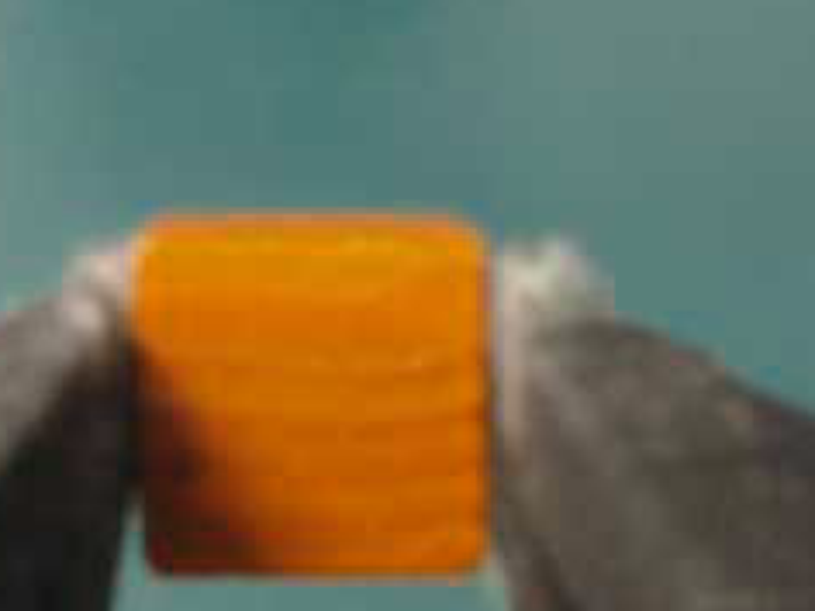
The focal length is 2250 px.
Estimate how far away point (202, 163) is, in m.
0.303
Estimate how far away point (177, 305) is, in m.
0.146
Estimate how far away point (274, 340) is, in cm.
14.6
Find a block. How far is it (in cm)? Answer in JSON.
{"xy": [312, 391], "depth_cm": 14.7}
